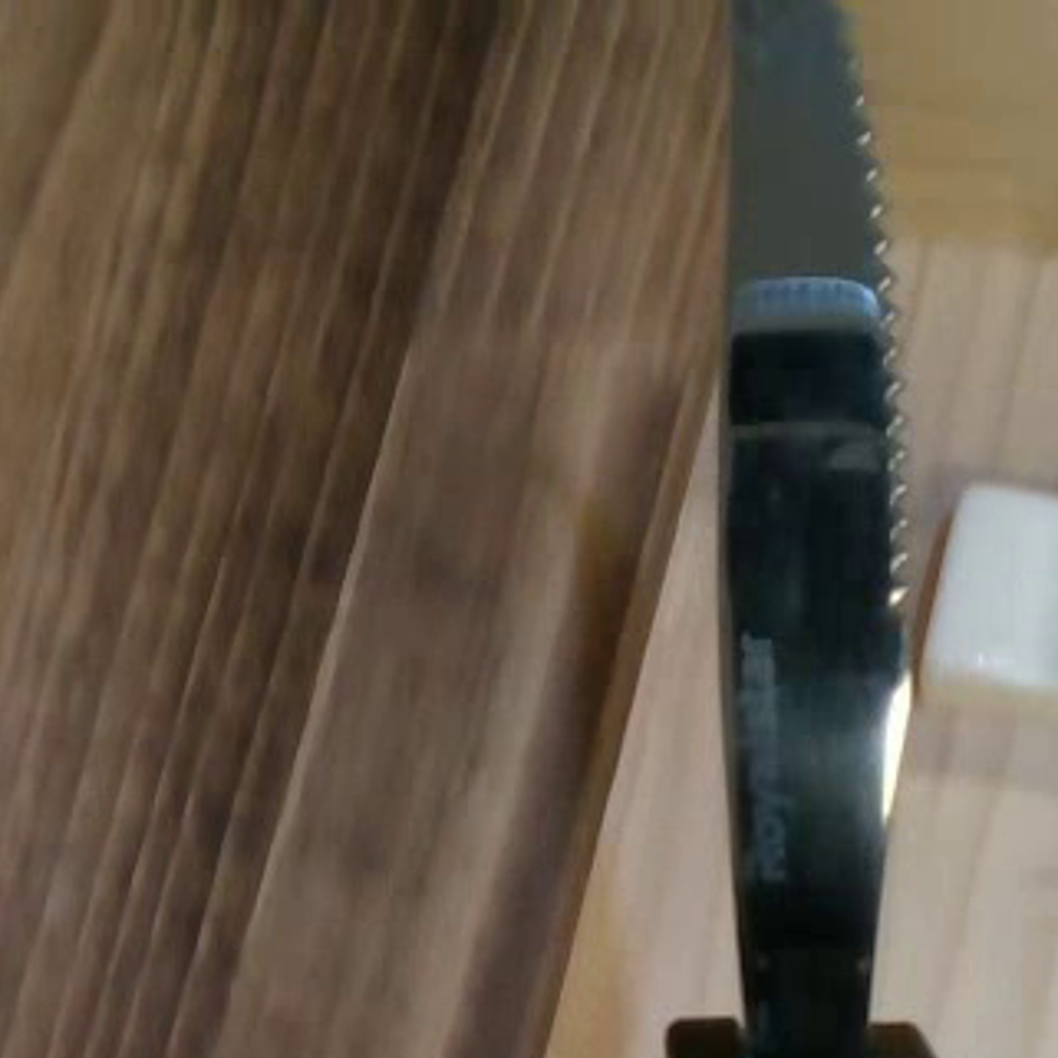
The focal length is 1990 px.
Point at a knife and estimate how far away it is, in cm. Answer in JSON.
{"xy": [812, 496], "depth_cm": 15.4}
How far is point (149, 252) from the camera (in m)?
0.357
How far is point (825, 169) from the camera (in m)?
0.154
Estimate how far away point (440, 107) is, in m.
0.349
